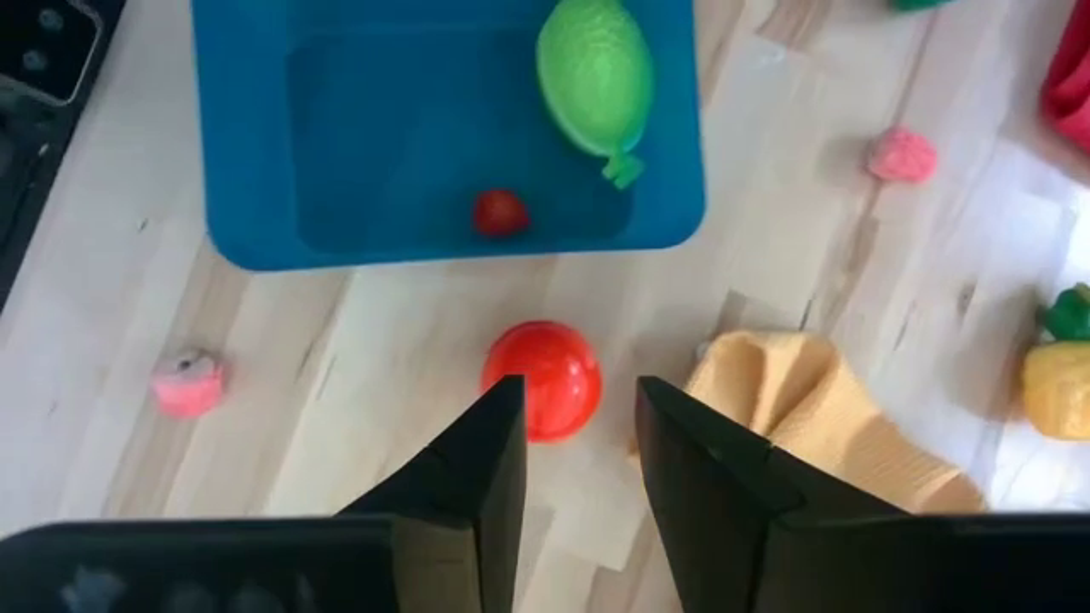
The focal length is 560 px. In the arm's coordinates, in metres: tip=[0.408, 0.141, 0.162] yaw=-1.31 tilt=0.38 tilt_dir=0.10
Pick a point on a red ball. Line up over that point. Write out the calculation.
Red ball: at (544, 378)
Going straight down, the gripper lands at: (547, 353)
Error right in the picture ≈ -0.001 m
Error up in the picture ≈ -0.011 m
Picture right, in the arm's axes = (cos(yaw), sin(yaw)) = (cos(-1.31), sin(-1.31)) = (0.258, -0.966)
Picture up, in the arm's axes = (-sin(yaw), cos(yaw)) = (0.966, 0.258)
Move = error right · picture right + error up · picture up = -0.001 · (0.258, -0.966) + (-0.011) · (0.966, 0.258) = (-0.011, -0.002) m
New position = tip + move = (0.408, 0.141) + (-0.011, -0.002) = (0.397, 0.139) m
Distance to move = √((-0.011)² + (-0.002)²) = 0.011 m
Lined up already (within 0.02 m)? 0.011 < 0.02, so yes
